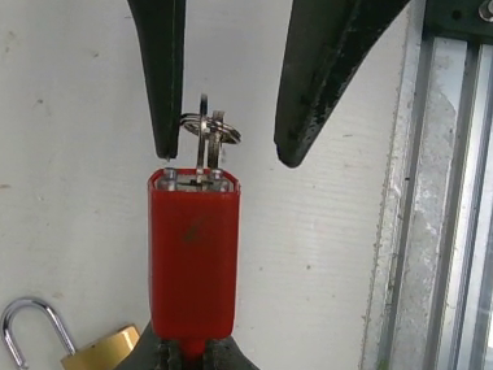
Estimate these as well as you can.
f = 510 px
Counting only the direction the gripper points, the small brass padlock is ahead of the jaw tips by 5.9 cm.
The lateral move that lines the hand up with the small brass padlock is 6.2 cm left.
